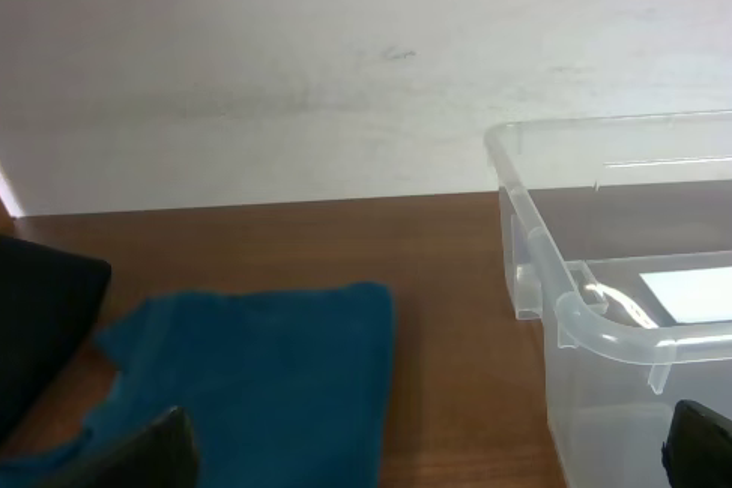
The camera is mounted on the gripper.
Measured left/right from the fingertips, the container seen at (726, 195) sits 25.9 cm right.
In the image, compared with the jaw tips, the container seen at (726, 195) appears higher.
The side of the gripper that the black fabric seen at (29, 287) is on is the left.
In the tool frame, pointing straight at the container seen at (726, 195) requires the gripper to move down.
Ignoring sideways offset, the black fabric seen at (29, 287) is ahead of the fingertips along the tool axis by 26.0 cm.
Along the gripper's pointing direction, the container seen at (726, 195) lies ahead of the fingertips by 34.3 cm.
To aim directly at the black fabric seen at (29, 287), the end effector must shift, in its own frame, down.
